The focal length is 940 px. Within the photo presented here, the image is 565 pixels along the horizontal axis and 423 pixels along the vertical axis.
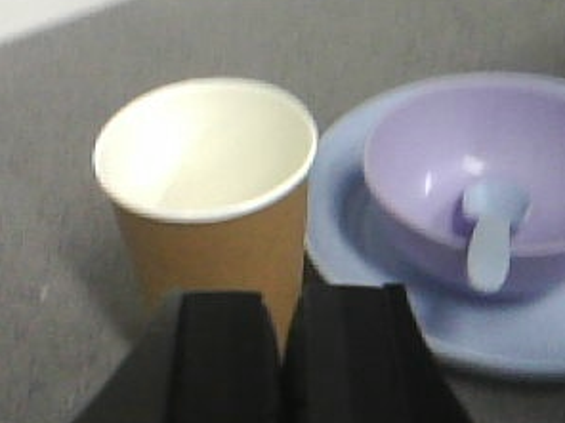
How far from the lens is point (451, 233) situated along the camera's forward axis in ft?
1.627

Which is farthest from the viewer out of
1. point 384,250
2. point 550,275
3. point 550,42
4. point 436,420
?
point 550,42

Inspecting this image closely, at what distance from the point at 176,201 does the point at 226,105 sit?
48 millimetres

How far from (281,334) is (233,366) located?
301 millimetres

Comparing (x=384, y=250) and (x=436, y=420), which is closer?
(x=436, y=420)

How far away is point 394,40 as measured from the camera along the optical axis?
67.2cm

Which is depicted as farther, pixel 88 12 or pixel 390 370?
pixel 88 12

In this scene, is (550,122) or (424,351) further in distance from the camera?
(550,122)

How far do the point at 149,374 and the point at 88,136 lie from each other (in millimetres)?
524

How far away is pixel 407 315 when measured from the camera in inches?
4.31

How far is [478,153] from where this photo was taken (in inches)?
20.58

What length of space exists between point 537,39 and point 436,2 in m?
0.087

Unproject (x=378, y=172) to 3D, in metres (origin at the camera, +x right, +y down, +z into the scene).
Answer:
(0.049, -0.020, 0.481)

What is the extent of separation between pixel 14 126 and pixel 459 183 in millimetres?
294

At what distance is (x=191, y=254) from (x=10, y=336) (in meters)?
0.161

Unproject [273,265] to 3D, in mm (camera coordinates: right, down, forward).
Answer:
(-4, 22, 378)

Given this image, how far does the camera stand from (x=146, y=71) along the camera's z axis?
66.3 cm

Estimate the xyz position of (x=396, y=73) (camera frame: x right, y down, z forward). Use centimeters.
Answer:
(7.8, -9.4, 64.1)

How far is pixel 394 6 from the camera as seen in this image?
2.335 ft

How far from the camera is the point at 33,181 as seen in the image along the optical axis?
57.3 centimetres

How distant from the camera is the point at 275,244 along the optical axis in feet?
1.219

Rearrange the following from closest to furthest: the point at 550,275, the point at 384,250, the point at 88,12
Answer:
the point at 550,275, the point at 384,250, the point at 88,12

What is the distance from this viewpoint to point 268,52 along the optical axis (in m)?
0.671
